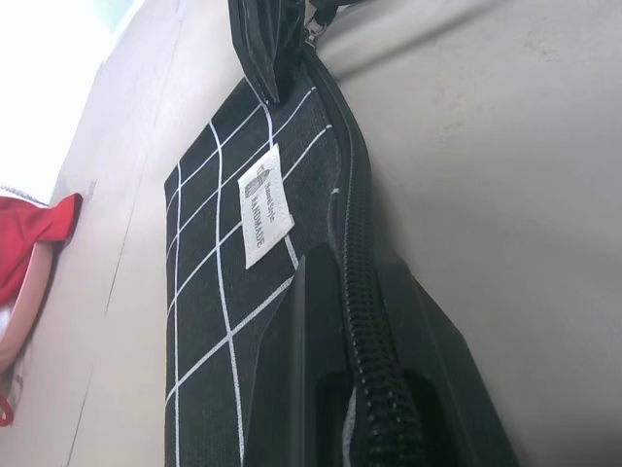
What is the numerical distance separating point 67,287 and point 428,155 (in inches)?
14.50

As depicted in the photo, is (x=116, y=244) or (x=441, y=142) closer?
(x=441, y=142)

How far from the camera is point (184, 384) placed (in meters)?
0.132

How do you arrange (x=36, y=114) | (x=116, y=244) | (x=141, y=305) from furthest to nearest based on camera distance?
(x=36, y=114)
(x=116, y=244)
(x=141, y=305)

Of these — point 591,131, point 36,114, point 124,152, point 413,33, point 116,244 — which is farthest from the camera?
point 36,114

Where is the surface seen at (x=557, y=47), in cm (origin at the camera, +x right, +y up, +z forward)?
(6.6, 4.9, 10.3)

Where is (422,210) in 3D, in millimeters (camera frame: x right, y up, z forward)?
(32, 6, 113)

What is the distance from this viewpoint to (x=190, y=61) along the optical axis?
33.2cm

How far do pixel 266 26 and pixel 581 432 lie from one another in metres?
0.160

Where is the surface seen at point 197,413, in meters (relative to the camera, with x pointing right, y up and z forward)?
(-0.036, -0.057, 0.120)

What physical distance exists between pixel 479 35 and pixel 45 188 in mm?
712

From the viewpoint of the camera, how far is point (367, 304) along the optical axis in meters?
0.068

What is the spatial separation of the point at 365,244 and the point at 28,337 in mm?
457

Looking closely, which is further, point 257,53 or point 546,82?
point 257,53

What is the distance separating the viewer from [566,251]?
0.084 m

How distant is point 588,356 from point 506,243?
29 millimetres

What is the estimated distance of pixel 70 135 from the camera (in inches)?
27.06

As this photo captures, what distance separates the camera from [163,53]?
413 mm

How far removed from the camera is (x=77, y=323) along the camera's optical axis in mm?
304

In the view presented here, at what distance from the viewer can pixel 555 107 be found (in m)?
0.098

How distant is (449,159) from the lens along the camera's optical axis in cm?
11.3

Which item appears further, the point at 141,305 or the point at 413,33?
the point at 141,305
